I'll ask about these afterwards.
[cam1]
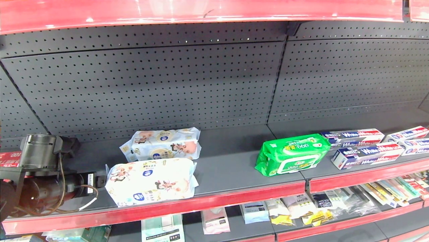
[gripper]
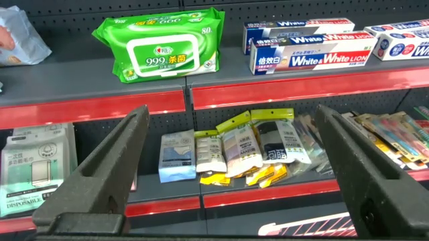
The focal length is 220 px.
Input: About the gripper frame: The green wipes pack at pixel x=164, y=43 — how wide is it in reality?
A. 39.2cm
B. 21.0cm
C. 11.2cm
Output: C
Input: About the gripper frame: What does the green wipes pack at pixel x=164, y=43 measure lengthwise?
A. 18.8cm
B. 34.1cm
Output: A
